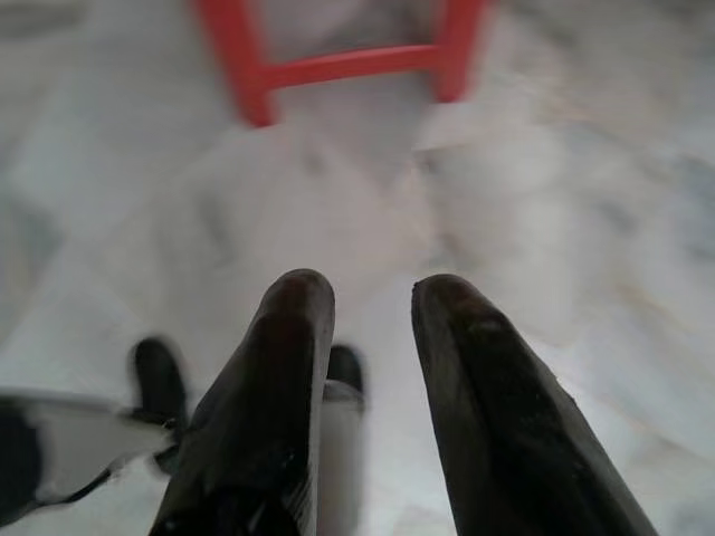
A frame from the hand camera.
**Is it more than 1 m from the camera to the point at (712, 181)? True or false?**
false

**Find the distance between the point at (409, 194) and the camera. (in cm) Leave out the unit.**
64.7

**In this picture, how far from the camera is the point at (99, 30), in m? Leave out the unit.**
0.848

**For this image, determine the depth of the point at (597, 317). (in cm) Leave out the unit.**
62.8

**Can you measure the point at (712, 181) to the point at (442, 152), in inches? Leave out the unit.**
16.9

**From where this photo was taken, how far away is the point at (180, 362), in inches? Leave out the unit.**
25.6

